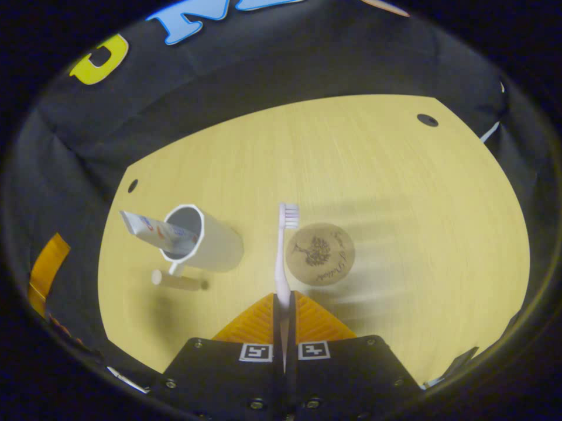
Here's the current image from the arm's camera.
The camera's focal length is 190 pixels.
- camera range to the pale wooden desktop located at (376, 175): 24.6 cm.
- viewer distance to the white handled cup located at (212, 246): 17.1 cm.
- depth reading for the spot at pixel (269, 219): 25.1 cm.
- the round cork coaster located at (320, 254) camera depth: 21.5 cm.
